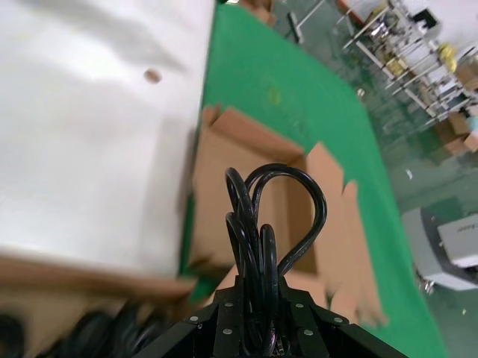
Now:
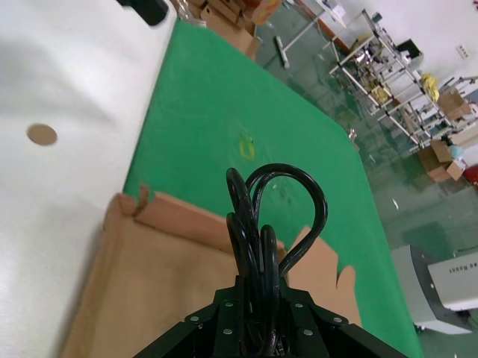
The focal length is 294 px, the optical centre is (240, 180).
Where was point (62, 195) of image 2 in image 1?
[168, 111]
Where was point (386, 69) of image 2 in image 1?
[402, 41]
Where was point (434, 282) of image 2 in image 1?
[442, 241]
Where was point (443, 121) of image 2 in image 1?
[461, 93]
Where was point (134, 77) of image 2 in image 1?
[195, 42]
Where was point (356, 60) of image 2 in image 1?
[371, 33]
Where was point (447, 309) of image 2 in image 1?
[455, 265]
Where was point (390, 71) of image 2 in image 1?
[406, 43]
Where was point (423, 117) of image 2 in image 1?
[441, 90]
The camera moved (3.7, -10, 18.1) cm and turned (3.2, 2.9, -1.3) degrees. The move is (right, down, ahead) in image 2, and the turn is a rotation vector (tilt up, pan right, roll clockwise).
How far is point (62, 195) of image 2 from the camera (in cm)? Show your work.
In image 1: (168, 111)
Lens distortion: small
Without the rotation = (168, 111) rotated by (-3.2, -2.9, 1.3) degrees = (154, 126)
Parallax in x = 154 − 62 = 92 px
Pixels from centre = 154 − 240 = -86 px
Depth = (focal length × move right − pixels from centre × move ahead) ÷ parallax = (294 × 3.7 − (-86) × 18.1) ÷ 92 = (1087.8 − (-1556.6)) ÷ 92 = 2644.4 ÷ 92 = 28.7 cm
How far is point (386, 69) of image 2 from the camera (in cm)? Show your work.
In image 1: (402, 41)
Lens distortion: small
Without the rotation = (402, 41) rotated by (-3.2, -2.9, 1.3) degrees = (382, 67)
Parallax in x = 382 − 386 = -4 px, too small to triangulate
Estimated depth ≈ 440.2 cm
